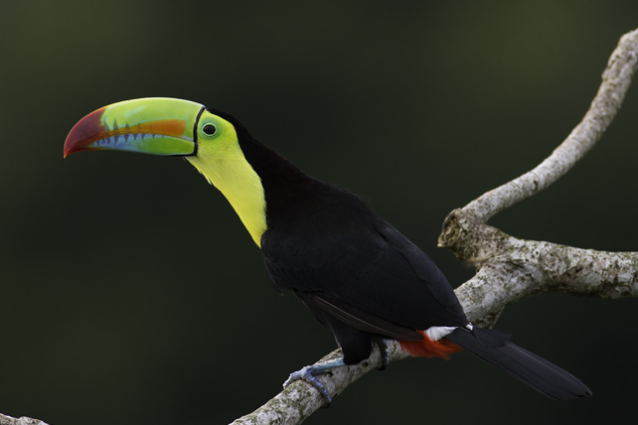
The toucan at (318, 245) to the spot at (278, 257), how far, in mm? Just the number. 38
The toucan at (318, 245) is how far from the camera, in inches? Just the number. 35.8
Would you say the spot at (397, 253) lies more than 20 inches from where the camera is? yes
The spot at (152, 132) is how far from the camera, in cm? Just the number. 92.3
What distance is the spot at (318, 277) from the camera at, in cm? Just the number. 90.0
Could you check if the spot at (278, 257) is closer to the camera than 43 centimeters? no
